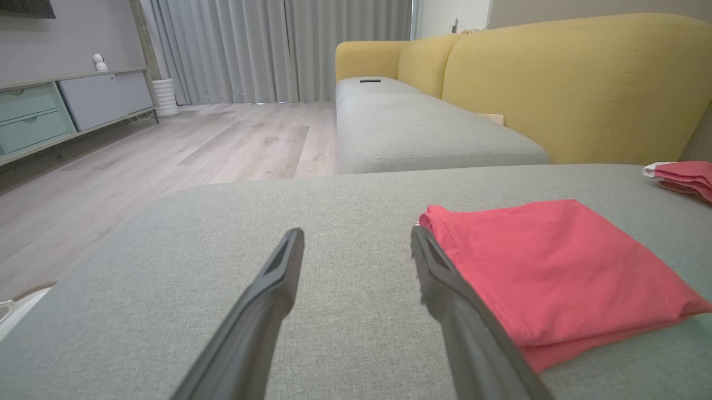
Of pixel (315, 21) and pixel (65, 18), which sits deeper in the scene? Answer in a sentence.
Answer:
In terms of distance to the camera, between pixel (315, 21) and pixel (65, 18) the larger belongs to pixel (315, 21).
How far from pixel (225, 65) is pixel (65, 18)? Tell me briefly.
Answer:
Between pixel (65, 18) and pixel (225, 65), the distance is 162 cm.
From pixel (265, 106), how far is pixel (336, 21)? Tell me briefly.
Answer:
The distance of pixel (265, 106) from pixel (336, 21) is about 134 cm.
